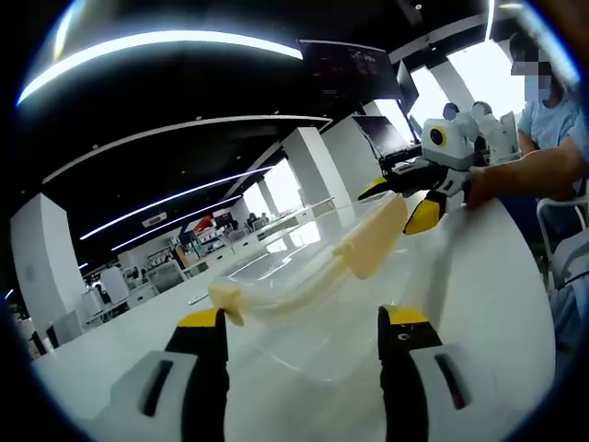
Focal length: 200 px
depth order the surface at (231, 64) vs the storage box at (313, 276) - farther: The surface at (231, 64)
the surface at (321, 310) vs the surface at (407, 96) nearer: The surface at (321, 310)
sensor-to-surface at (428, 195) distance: 18.9 cm
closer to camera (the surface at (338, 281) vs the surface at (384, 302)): The surface at (338, 281)
